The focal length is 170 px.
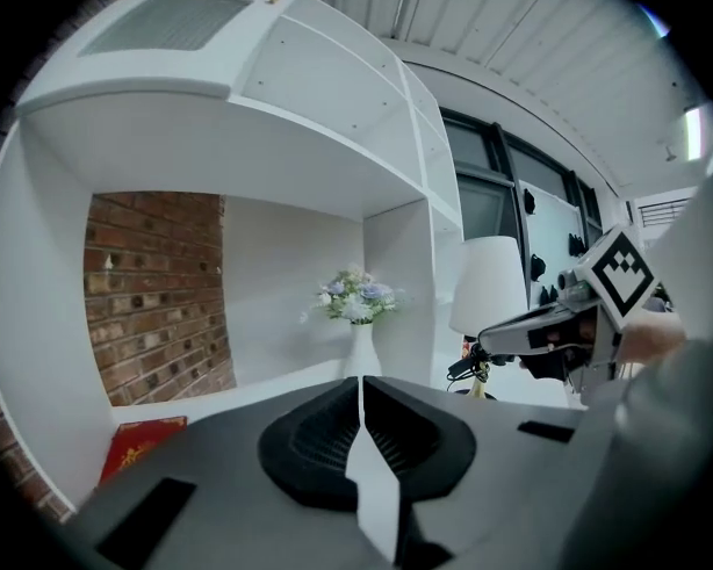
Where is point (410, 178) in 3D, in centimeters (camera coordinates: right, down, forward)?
(13.0, -25.9, 37.7)

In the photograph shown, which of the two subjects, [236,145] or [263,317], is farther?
[263,317]

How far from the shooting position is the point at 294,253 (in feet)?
2.627

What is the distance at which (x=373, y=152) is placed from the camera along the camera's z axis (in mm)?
454

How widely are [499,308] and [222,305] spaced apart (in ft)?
3.274

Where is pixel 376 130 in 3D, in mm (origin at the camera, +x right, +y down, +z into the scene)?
(62, -476, 436)

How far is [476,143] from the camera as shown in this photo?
3.555ft

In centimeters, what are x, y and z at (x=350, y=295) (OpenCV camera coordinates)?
(-1.4, 2.4, 39.3)

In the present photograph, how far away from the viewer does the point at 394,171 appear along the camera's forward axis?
0.933ft

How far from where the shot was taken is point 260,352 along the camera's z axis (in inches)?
30.36

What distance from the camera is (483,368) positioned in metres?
0.297

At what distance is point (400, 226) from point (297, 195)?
25.9 centimetres

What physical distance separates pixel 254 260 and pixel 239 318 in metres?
0.291

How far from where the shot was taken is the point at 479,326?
0.849 ft

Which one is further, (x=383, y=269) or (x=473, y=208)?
(x=473, y=208)

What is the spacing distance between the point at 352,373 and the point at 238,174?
0.483 m

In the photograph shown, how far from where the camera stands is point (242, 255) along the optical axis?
0.747m

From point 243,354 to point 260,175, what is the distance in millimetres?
833

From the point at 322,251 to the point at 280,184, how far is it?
1.748 feet

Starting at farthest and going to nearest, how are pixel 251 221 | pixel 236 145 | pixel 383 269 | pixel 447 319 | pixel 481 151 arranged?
pixel 481 151
pixel 251 221
pixel 447 319
pixel 383 269
pixel 236 145

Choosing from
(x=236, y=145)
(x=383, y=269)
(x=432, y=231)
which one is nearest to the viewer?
(x=236, y=145)

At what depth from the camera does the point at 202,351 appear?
21.70 inches

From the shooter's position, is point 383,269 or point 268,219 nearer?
point 383,269
